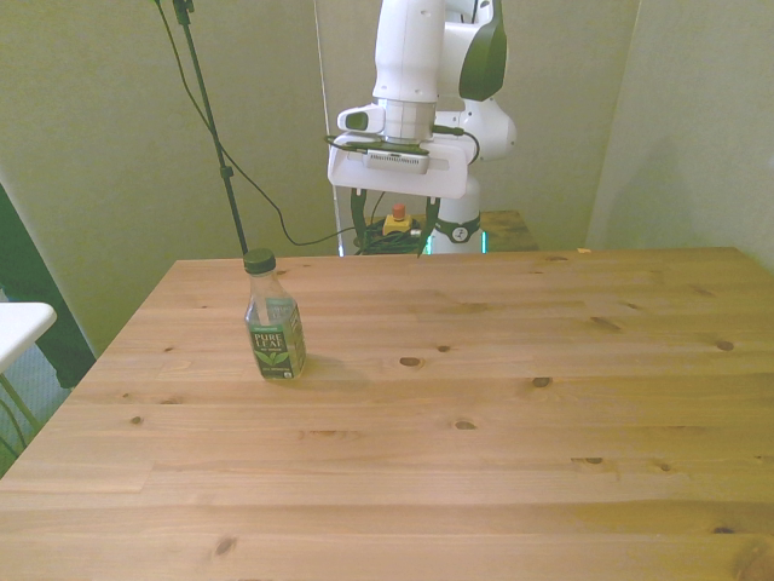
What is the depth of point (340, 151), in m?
0.668
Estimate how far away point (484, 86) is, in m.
0.662
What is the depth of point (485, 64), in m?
0.640
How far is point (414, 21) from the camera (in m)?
0.567
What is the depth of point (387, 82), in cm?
60.6
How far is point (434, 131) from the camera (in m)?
0.653
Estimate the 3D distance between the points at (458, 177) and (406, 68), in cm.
15.7
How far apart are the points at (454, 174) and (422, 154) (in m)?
0.052
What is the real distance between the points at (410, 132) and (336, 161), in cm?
11.6
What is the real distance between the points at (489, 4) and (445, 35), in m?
0.114
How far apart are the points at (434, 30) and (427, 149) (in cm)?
14.2
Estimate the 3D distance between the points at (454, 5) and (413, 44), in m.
0.277
